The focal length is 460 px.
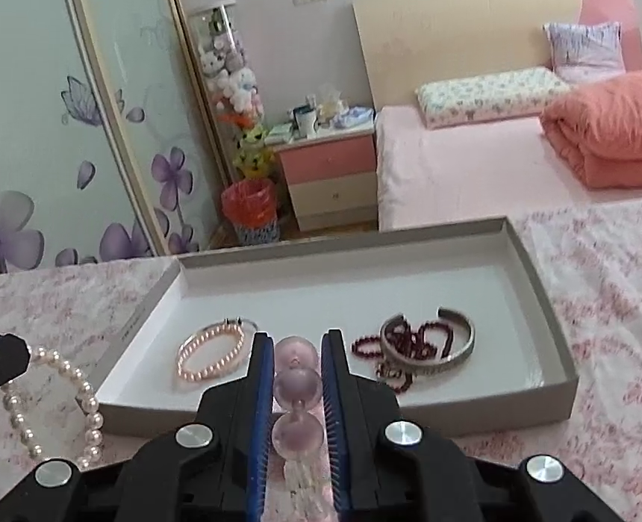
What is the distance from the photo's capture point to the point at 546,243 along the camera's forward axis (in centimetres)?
39.2

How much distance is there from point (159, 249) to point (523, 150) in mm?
1417

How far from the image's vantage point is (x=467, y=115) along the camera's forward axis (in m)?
1.707

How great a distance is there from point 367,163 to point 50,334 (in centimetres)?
173.8

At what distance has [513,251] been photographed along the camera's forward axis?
366 millimetres

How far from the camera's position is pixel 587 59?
1.744m

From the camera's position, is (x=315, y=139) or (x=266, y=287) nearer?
(x=266, y=287)

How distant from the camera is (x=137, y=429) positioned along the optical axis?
282 mm

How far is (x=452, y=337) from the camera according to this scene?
314mm

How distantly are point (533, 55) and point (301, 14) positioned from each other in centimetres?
116.4

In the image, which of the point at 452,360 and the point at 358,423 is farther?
the point at 452,360

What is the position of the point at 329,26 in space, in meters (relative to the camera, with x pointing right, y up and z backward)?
(0.052, 1.147, -2.058)

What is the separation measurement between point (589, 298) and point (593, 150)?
89.9 cm

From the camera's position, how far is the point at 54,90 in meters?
1.247

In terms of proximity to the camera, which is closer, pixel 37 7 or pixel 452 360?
pixel 452 360

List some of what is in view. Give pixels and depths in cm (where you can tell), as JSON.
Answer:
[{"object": "tray", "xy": [532, 287], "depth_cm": 31.2}, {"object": "pink glass-bead bracelet", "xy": [297, 388]}, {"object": "pearl bracelet", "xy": [60, 403]}]

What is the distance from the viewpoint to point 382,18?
195.3cm

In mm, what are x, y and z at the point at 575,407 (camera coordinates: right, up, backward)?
(151, -89, -235)
